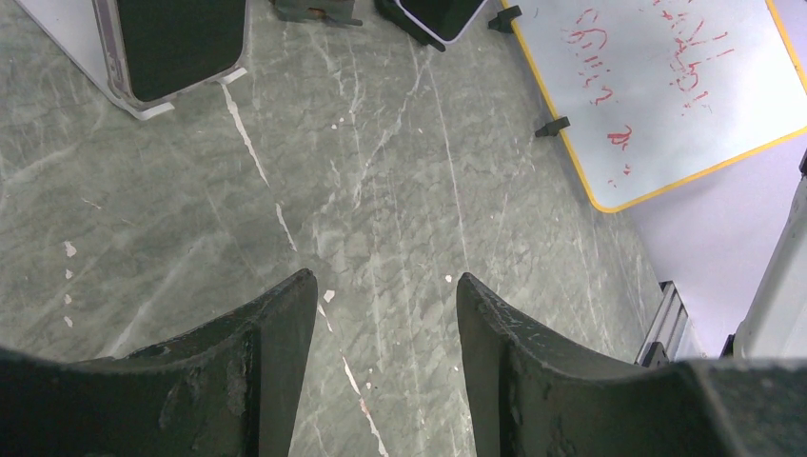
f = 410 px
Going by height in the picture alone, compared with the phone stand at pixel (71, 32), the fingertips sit lower.
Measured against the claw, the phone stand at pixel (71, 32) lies left.
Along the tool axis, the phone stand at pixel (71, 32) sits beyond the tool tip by 0.113 meters.
